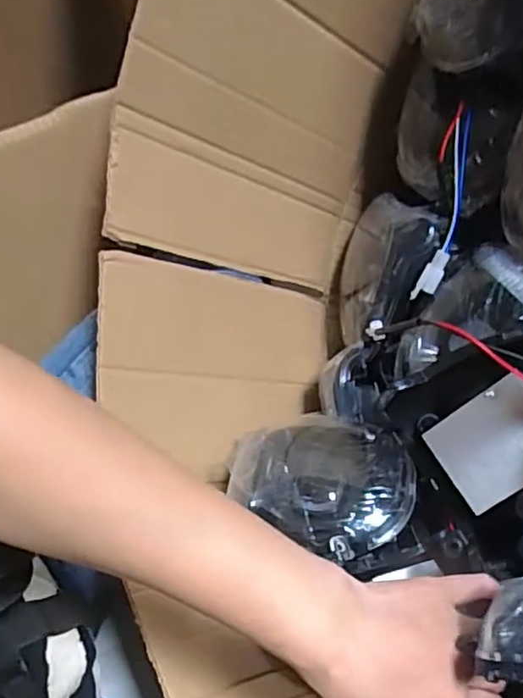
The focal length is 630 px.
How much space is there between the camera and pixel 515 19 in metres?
0.42

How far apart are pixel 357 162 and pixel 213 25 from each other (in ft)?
0.55

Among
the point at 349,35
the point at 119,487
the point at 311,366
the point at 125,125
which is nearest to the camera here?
the point at 119,487

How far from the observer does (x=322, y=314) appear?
588mm

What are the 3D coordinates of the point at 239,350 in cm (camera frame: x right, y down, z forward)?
(-1.6, 0.6, 51.8)

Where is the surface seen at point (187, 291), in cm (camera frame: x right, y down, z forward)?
(-5.2, -3.6, 48.7)

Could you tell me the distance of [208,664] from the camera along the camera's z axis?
373 millimetres

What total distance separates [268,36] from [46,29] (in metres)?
0.56

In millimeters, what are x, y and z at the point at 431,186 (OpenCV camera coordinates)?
(133, -118, 512)

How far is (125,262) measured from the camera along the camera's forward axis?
0.45 meters

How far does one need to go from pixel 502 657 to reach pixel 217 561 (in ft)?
0.41

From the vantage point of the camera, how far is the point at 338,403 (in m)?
0.50

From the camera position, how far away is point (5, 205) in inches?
24.45

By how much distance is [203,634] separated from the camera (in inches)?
15.18

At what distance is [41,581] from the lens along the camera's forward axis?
1.202ft

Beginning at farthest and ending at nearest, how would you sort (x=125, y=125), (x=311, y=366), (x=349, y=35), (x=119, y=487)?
(x=311, y=366)
(x=349, y=35)
(x=125, y=125)
(x=119, y=487)

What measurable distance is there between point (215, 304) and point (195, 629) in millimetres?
242

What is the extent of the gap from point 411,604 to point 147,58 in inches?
14.45

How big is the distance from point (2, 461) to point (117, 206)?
0.850 ft

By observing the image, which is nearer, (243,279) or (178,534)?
(178,534)

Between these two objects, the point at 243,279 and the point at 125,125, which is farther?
the point at 243,279

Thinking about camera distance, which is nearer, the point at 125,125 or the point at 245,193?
the point at 125,125

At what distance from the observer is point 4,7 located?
2.970 feet
